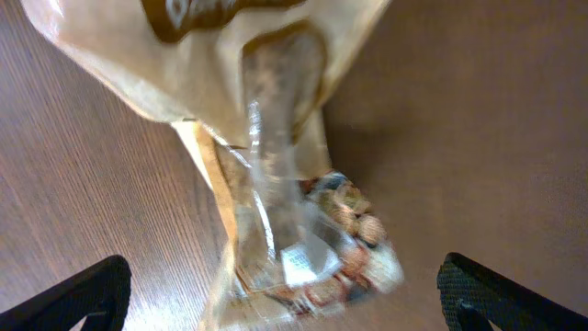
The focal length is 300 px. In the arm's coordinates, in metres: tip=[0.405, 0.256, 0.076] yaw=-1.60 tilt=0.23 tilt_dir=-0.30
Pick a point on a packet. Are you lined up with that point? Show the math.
Packet: at (277, 185)
Going straight down, the gripper lands at: (287, 210)
Error right in the image: about -0.005 m
Error up in the image: about 0.013 m
Image right, in the arm's axes = (cos(yaw), sin(yaw)) = (cos(-1.60), sin(-1.60)) = (-0.029, -1.000)
Image up, in the arm's axes = (-sin(yaw), cos(yaw)) = (1.000, -0.029)
Move = error right * image right + error up * image up = -0.005 * (-0.029, -1.000) + 0.013 * (1.000, -0.029) = (0.013, 0.005) m
New position = tip + move = (0.405, 0.256) + (0.013, 0.005) = (0.418, 0.261) m
Length of the move = sqrt(0.013^2 + 0.005^2) = 0.014 m
Lined up (within 0.02 m)? 0.014 < 0.02, so yes
